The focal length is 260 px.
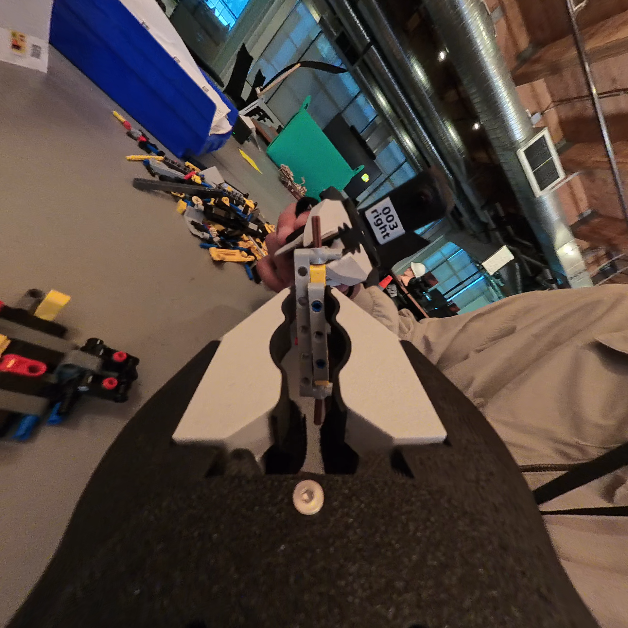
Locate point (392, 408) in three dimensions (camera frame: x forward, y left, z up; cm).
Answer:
(7.1, -2.1, -2.5)

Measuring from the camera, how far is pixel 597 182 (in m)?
3.301

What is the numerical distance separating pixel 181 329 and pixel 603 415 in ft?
1.365

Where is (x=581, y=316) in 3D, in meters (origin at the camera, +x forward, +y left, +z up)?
(0.335, -0.340, -0.003)

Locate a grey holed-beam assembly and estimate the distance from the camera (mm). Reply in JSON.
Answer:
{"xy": [312, 326], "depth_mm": 135}

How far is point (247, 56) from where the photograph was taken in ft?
8.075

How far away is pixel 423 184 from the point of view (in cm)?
23.8

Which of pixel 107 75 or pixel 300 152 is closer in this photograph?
pixel 107 75

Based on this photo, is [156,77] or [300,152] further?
[300,152]

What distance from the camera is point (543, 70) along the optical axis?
268.5 centimetres

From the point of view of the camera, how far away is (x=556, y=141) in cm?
342.4

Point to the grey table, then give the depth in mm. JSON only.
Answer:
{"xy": [85, 220], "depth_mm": 206}

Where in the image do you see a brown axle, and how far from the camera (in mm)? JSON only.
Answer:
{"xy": [316, 231], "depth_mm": 143}

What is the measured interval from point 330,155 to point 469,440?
56.88 inches

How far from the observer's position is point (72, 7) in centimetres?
32.0

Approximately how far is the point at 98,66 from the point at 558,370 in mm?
703

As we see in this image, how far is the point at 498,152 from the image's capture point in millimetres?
3361

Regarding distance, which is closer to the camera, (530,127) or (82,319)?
(82,319)

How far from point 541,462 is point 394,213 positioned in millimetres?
300

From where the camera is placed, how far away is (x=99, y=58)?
34.9cm
